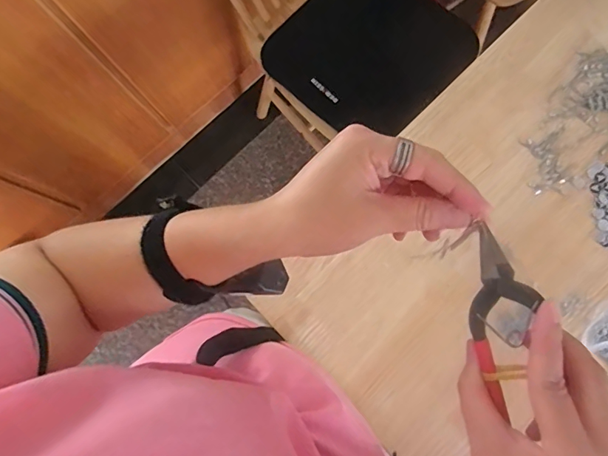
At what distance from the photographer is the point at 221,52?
1.18 metres

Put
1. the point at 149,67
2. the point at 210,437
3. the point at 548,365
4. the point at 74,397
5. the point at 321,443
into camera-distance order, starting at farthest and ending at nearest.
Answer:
1. the point at 149,67
2. the point at 321,443
3. the point at 210,437
4. the point at 74,397
5. the point at 548,365

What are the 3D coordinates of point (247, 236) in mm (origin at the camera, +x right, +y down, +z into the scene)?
(-33, 4, 278)

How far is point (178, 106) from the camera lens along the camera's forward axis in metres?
1.26

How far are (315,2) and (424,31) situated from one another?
255 mm

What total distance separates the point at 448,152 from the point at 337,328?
286 mm

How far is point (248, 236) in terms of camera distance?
0.908ft

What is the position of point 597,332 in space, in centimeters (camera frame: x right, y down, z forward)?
(36.1, 12.9, 55.6)

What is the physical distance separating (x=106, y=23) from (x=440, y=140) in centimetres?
70.4

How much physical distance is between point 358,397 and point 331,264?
170 millimetres

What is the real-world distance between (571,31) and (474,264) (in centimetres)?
38.8

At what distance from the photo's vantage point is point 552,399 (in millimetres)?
232

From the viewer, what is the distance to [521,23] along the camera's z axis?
665 millimetres

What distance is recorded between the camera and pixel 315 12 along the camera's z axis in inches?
40.39

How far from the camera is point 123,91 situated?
42.67 inches

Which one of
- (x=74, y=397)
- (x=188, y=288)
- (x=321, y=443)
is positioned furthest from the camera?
(x=321, y=443)

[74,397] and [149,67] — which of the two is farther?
[149,67]

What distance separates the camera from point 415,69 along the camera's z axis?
105.3 centimetres

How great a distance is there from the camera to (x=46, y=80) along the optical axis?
937 mm

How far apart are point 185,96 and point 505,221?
93.3 centimetres

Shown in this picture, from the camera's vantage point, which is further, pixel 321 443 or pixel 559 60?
pixel 559 60

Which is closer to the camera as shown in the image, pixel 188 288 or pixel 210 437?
pixel 210 437

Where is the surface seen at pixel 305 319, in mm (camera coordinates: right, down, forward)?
(3, 119, 616)
